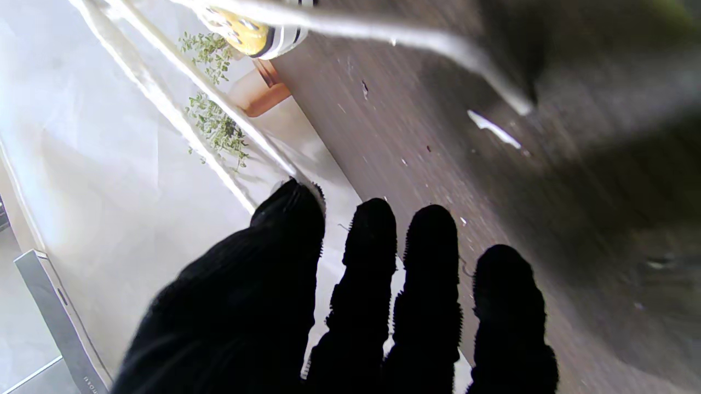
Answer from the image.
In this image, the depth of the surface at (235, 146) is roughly 53.5cm.
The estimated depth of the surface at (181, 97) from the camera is 54.8cm.
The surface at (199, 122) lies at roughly 54.1cm from the camera.
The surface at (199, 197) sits 53.1cm from the camera.
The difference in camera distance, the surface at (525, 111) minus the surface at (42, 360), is -44.7cm.
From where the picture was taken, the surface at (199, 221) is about 52.7cm away.
